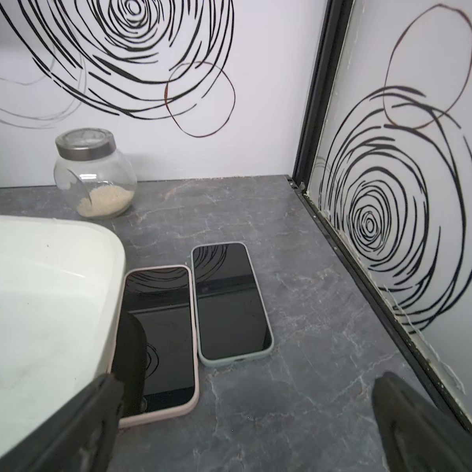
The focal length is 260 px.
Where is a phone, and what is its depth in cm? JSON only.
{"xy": [235, 336], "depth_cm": 26.1}
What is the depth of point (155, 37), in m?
0.41
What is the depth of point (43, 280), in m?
0.28
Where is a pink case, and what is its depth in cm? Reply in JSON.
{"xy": [180, 410], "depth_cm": 21.0}
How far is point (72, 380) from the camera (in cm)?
22.4
